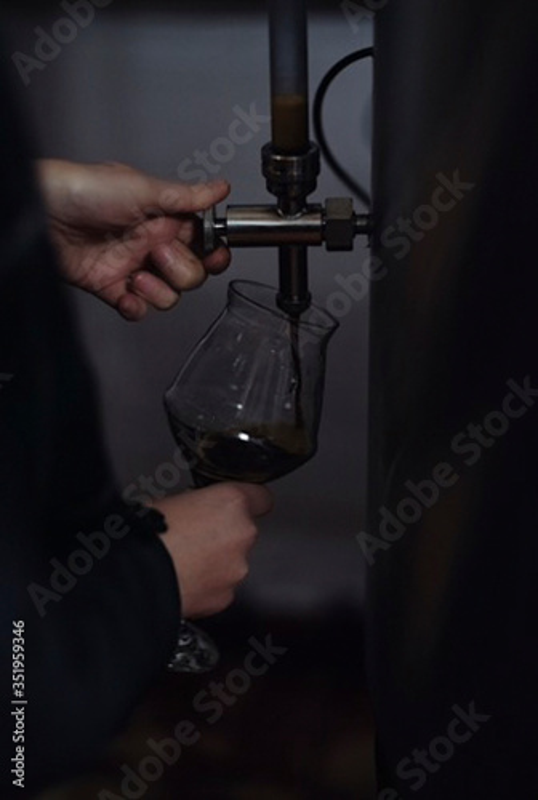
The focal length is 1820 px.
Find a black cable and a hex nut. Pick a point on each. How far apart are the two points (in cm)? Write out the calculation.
Black cable: at (321, 122), depth ~ 116.6 cm
Hex nut: at (340, 223), depth ~ 90.5 cm
Offset across the image ~ 9.0 cm
Depth offset = 116.6 - 90.5 = 26.1 cm
Total distance = sqrt(offset across the image**2 + depth offset**2) = sqrt(9.0**2 + 26.1**2) = 27.6 cm
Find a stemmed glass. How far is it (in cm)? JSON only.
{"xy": [248, 405], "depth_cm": 91.9}
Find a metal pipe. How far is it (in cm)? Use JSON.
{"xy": [271, 226], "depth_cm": 90.9}
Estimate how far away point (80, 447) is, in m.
0.748
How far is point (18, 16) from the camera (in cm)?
114.1
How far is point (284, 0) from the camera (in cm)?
87.2
